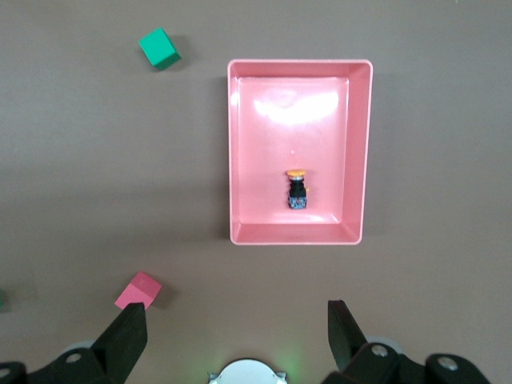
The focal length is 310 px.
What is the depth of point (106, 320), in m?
0.708
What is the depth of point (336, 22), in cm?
58.6
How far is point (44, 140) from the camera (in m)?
0.629
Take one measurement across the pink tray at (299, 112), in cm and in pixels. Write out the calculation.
Physical size: about 32.6 cm
Opposite edges: (300, 60), (300, 243)
Apparent size = 243 - 60 = 183 px
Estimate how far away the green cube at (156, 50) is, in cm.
55.4
